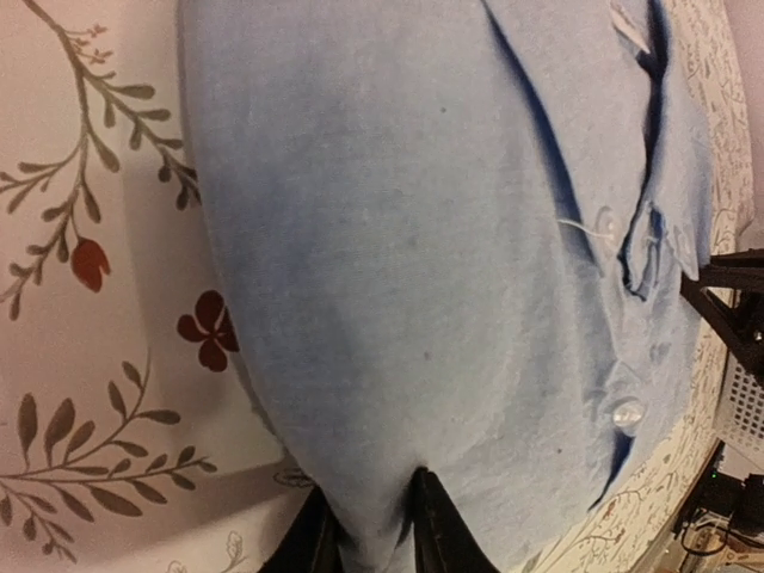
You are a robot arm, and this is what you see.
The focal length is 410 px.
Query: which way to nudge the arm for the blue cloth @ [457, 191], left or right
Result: right
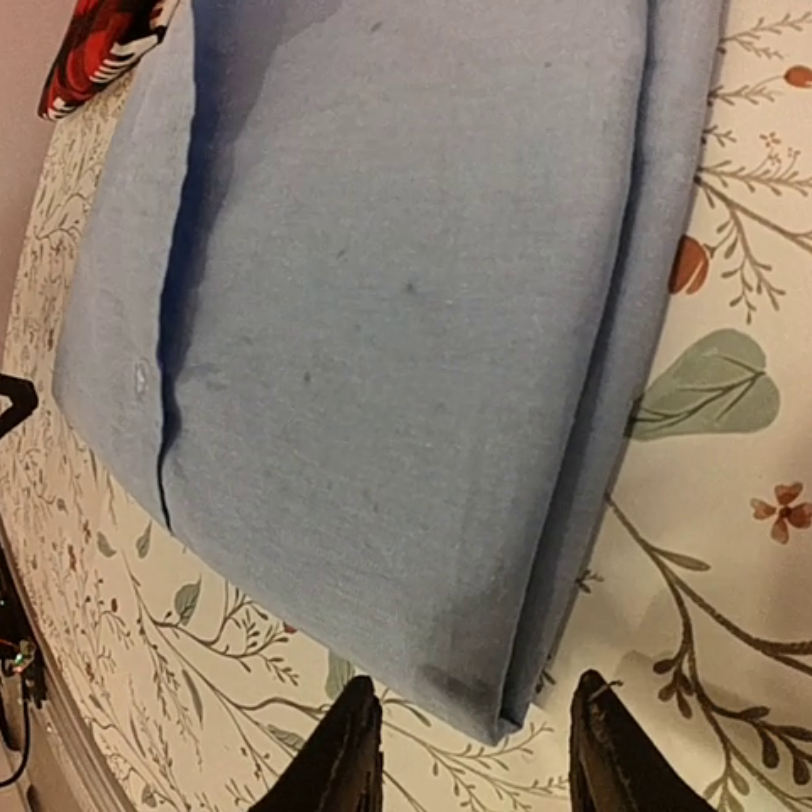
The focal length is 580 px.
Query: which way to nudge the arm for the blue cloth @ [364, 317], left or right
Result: left
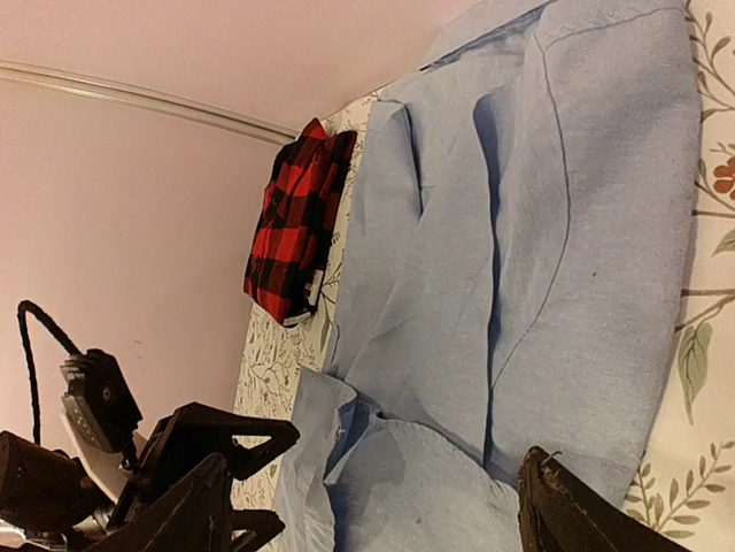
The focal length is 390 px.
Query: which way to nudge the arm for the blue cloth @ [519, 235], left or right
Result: right
